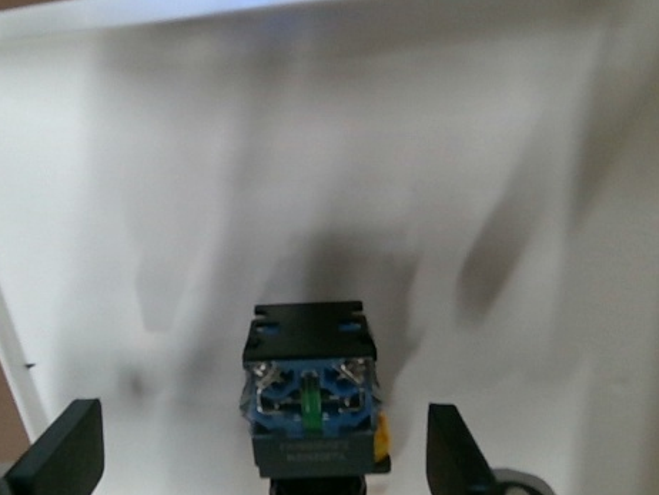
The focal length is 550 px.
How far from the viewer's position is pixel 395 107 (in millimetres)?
138

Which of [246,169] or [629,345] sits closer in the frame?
[246,169]

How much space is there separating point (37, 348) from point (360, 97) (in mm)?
123

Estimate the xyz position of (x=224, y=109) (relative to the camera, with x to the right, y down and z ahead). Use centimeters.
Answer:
(-2.7, -3.6, 14.0)

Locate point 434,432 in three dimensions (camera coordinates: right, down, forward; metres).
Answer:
(0.026, 0.046, 0.142)

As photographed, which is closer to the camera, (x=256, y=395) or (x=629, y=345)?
(x=256, y=395)

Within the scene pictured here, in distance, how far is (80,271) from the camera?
0.518 ft

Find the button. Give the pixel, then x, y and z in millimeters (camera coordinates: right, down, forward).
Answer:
[314, 432], at (-4, 48, 147)

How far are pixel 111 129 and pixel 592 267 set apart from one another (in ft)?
0.45

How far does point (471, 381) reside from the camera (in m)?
0.18

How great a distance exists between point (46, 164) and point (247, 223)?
56 millimetres

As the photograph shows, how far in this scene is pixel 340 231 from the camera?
155mm

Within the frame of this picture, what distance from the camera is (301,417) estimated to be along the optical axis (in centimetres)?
14.6

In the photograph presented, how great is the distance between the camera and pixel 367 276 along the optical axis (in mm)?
161

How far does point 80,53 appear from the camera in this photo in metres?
0.13

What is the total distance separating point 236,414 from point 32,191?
94mm

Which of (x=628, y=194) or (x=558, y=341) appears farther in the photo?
(x=558, y=341)

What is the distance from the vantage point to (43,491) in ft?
0.38
